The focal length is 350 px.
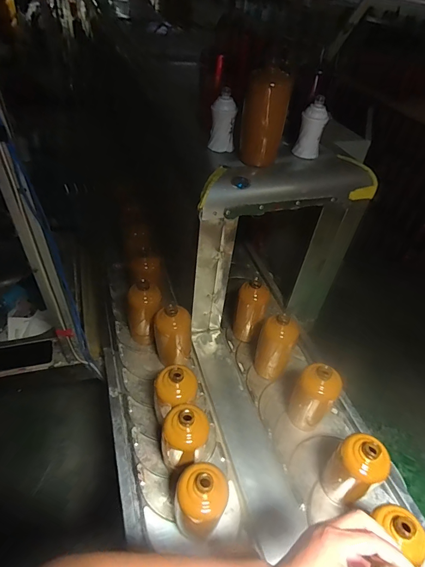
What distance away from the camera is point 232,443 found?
74.2cm

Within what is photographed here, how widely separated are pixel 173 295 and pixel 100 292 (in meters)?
0.223

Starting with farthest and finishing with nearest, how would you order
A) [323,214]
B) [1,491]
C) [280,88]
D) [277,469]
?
[1,491] → [323,214] → [277,469] → [280,88]

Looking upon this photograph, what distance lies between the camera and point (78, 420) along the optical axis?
4.392 feet

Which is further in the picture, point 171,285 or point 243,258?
point 243,258

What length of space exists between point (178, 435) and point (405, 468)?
1.238 meters

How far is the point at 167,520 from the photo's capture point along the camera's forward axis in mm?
658

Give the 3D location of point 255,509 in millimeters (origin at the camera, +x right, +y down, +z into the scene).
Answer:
(81, 420, 656)

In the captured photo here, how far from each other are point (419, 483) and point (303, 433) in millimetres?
958

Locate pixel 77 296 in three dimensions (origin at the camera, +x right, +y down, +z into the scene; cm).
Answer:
(-40.4, 4.0, 105.3)

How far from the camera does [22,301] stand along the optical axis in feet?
3.888

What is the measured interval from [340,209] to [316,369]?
14.45 inches

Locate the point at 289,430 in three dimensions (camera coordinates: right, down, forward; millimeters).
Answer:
(169, 322, 771)

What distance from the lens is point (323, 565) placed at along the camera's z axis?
0.358 m

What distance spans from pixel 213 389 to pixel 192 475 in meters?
0.283

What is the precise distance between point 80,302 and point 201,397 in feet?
1.575

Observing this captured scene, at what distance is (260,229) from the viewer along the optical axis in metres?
1.188

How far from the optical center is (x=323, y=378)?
2.257 ft

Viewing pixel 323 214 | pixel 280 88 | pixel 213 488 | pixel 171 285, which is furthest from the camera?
pixel 171 285

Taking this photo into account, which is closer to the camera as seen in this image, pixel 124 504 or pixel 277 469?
pixel 124 504

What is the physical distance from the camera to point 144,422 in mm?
767

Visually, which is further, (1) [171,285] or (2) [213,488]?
(1) [171,285]

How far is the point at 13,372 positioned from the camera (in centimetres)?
83.4
